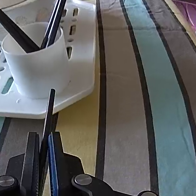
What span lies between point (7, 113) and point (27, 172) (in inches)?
5.50

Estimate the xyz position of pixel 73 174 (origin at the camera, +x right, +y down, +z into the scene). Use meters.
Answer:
(-0.009, 0.033, 0.087)

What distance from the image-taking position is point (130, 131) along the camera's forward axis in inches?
8.47

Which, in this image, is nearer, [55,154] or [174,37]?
[55,154]

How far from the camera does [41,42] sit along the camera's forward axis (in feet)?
0.759

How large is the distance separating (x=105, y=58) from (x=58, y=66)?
0.099 meters

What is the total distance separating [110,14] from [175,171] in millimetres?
298

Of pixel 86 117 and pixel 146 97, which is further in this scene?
pixel 146 97

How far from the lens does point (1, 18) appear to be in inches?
8.03

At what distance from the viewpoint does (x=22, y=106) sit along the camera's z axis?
0.216 m

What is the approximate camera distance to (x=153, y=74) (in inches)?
10.68

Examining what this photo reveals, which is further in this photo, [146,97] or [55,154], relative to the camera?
[146,97]

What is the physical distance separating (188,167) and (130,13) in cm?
29.8

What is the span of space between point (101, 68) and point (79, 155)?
0.126 metres

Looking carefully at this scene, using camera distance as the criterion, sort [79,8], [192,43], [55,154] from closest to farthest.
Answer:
[55,154], [192,43], [79,8]

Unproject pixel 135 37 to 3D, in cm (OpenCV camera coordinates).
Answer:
(6.4, -9.5, 32.8)

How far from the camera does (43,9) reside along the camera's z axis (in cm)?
27.2

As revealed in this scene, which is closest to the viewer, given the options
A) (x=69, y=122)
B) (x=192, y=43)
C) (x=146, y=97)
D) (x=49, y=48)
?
(x=49, y=48)

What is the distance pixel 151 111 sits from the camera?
0.232m

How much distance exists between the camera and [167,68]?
0.920 feet

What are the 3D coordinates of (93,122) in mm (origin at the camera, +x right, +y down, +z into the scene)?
(-4, 26, 222)

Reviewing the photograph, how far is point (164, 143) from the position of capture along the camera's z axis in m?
0.206
